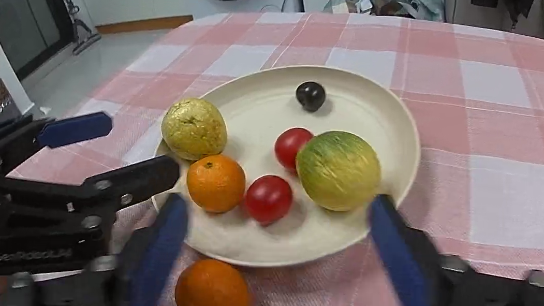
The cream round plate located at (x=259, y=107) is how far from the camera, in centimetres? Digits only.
30.0
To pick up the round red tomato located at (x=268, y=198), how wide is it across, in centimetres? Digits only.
3.0
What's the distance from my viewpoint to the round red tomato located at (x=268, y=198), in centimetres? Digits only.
19.0
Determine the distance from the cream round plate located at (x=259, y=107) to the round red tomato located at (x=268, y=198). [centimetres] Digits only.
12.6
